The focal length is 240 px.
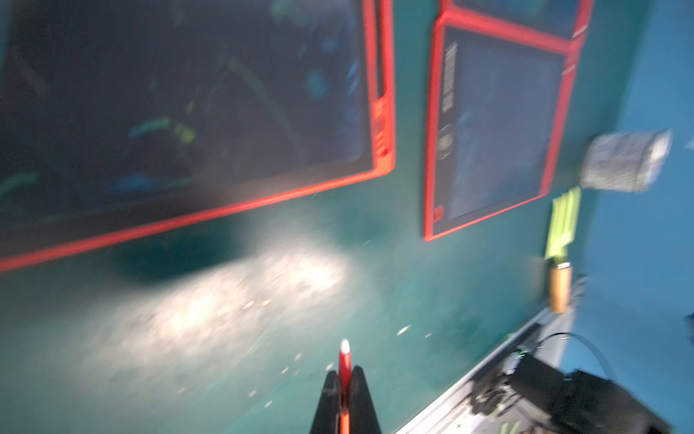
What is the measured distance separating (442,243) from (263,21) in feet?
0.639

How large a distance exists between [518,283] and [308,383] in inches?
12.48

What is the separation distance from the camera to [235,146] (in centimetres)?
11.3

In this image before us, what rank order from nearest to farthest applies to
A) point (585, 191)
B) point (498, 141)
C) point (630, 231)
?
point (498, 141)
point (585, 191)
point (630, 231)

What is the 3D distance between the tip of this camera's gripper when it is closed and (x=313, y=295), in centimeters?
6.8

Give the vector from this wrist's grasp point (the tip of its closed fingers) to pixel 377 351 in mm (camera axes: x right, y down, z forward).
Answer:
(30, 46, 115)

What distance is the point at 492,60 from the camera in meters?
0.191

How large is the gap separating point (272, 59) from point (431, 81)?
0.108 metres

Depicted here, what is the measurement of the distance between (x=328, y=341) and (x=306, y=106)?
0.475 ft

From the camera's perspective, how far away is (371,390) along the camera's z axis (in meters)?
0.220

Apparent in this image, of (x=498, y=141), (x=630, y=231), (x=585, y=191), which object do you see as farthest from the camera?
(x=630, y=231)

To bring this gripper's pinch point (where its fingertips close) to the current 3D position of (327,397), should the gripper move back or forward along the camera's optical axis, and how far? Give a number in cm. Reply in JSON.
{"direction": "back", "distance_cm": 1.9}

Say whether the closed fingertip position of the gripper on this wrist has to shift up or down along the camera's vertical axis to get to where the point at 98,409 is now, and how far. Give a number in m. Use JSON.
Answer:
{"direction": "down", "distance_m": 0.026}

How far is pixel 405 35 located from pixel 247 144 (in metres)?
0.114

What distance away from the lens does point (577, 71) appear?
26.9 centimetres

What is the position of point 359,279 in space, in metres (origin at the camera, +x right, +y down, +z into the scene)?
(0.012, 0.032, 0.177)

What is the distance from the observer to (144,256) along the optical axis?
106 mm

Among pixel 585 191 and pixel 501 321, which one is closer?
pixel 501 321

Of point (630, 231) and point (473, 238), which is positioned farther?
point (630, 231)

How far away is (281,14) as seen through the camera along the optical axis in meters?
0.109

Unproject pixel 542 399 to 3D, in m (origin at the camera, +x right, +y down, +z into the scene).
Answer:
(0.275, 0.214, 0.332)

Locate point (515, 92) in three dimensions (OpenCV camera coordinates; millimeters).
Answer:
(155, -118, 218)

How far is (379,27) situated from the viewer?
135mm

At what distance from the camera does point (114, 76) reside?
87 mm

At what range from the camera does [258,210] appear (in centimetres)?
12.6

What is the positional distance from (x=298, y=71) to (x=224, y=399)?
0.175 m

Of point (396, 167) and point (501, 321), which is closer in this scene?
point (396, 167)
